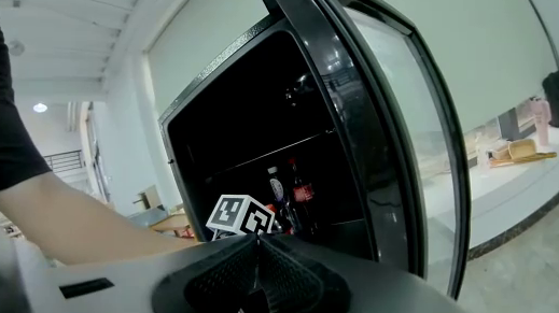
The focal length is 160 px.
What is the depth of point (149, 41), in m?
1.514
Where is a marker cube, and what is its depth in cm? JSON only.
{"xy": [240, 218], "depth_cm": 23.5}
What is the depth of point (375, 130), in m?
0.102
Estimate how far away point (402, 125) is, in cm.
9.2
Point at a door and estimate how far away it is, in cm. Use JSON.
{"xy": [405, 132], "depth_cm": 9.2}
